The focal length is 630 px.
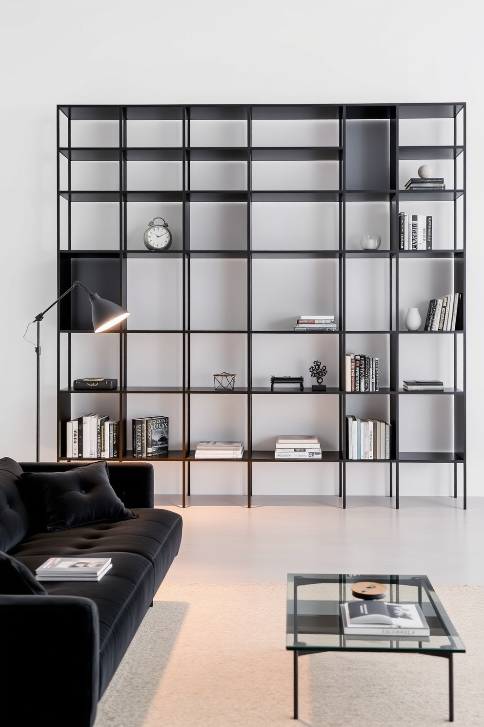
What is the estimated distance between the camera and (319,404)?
15.9 feet

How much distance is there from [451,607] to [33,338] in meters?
3.49

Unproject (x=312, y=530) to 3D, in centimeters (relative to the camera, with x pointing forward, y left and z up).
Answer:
(394, -44, -104)

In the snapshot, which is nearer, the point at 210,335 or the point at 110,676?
the point at 110,676

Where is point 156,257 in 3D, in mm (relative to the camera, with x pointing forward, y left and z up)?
(4797, 649, 800)

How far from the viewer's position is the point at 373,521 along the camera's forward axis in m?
4.17

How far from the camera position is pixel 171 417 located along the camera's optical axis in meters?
4.89

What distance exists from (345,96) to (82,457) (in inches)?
129

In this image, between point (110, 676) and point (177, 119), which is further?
point (177, 119)

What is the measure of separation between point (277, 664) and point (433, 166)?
12.4 feet

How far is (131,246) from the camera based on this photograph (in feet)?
15.9

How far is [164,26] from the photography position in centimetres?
475

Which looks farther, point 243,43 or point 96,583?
point 243,43

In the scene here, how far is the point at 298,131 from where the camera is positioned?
4770 millimetres

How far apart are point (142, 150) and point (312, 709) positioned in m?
3.70

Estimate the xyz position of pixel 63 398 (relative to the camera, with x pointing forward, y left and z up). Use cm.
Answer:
(464, 131, -26)

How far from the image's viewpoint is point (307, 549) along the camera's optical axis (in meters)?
3.56

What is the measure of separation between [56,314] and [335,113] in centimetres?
252

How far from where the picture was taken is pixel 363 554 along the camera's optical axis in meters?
3.47

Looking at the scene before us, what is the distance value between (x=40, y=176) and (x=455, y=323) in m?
3.26

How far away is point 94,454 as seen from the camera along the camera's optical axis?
452 cm
